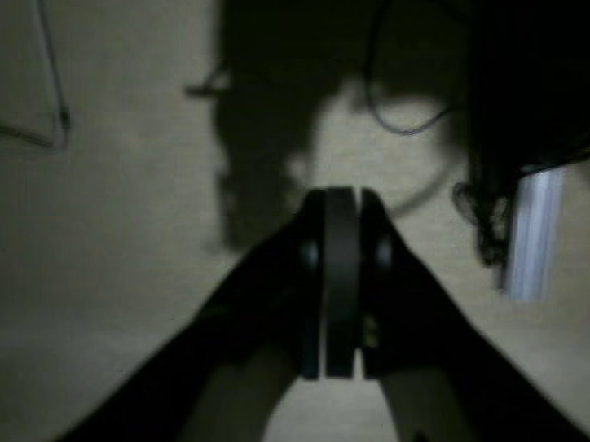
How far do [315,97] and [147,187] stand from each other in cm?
32.4

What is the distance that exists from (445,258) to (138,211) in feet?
1.745

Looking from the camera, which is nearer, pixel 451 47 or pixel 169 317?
pixel 451 47

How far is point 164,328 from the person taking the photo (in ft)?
2.869

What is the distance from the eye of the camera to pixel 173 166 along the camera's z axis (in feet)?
2.496

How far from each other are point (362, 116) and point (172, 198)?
1.134ft

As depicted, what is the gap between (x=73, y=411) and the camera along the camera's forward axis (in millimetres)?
994

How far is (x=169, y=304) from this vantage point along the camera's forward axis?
853mm

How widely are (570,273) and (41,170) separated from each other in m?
0.913

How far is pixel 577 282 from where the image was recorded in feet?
2.293

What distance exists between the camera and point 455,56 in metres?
0.630

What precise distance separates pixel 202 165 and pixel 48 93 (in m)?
0.262

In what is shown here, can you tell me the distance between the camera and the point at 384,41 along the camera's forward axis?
644 mm

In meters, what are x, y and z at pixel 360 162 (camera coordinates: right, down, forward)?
(0.106, -0.092, 0.703)

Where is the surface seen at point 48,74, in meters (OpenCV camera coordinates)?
(-0.379, -0.225, 0.744)

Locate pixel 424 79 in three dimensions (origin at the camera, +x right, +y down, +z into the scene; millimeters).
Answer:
(191, -207, 648)

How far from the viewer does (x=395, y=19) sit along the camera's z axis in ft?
2.071

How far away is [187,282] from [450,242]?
474 millimetres

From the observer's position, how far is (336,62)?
0.661 meters
